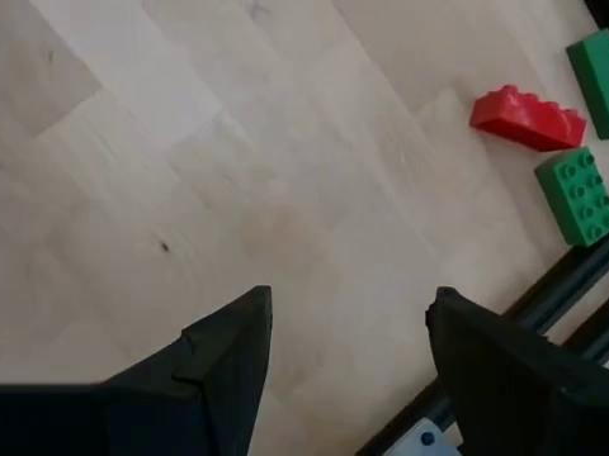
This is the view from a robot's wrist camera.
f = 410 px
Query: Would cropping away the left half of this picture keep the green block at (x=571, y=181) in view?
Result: yes
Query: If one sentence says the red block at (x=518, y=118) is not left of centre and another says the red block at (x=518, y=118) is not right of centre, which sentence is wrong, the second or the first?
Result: the second
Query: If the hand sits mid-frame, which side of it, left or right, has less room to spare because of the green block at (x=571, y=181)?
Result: right
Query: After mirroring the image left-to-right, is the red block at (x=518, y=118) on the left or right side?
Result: left
